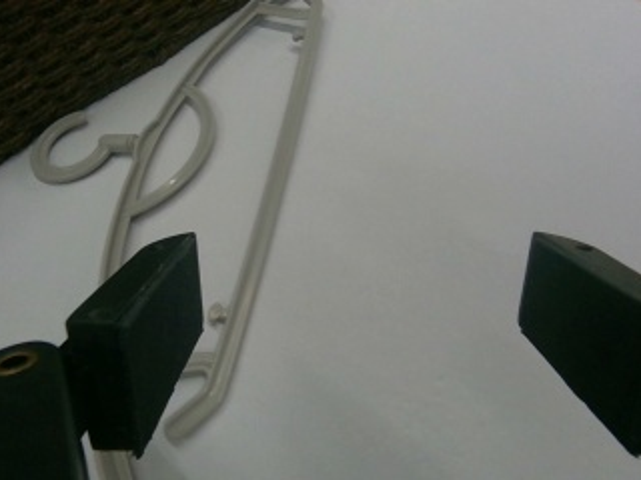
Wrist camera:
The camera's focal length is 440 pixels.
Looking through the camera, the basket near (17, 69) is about 28.4 cm away.
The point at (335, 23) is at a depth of 35.1 cm.
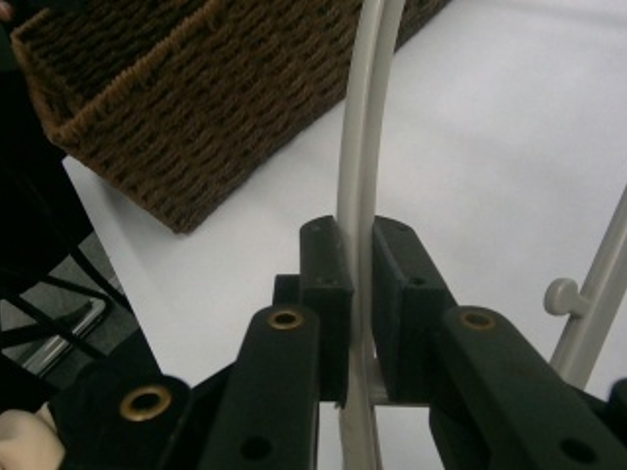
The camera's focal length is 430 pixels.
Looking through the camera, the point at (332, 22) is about 29.8 cm away.
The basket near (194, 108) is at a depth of 28.2 cm.
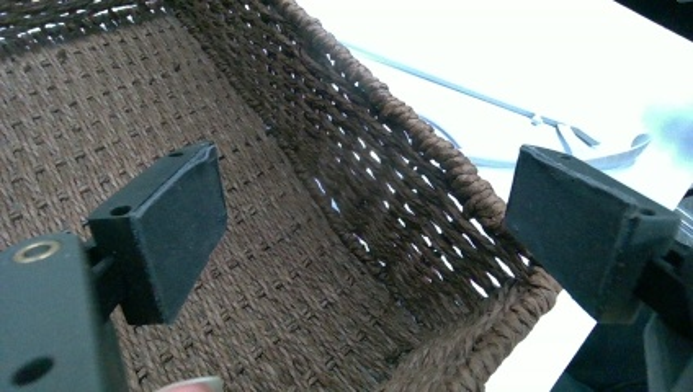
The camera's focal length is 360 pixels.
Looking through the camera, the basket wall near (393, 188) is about 17.1 cm away.
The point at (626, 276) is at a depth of 6.8 cm.
